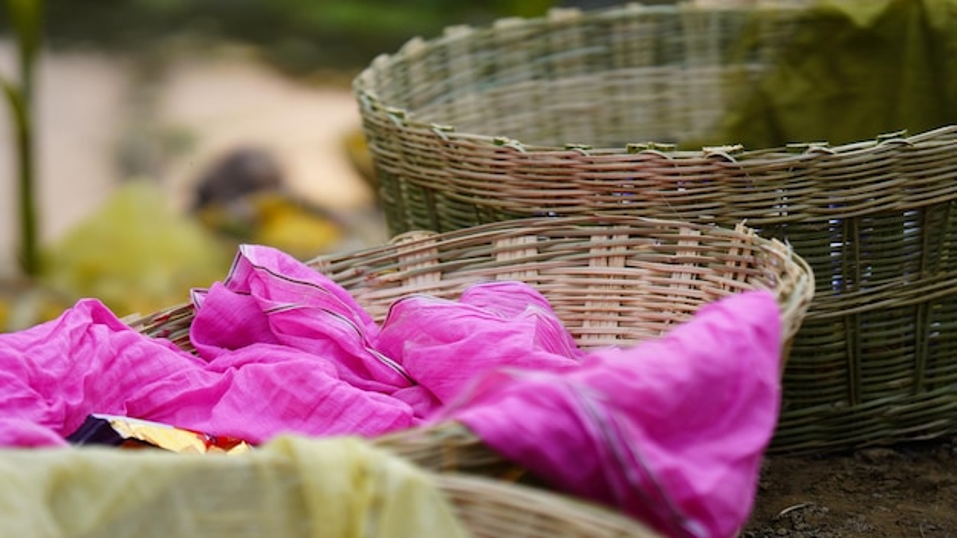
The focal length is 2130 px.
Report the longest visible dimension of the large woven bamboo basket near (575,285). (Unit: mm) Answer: 420 mm.
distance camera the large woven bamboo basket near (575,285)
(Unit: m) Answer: 1.342 m.
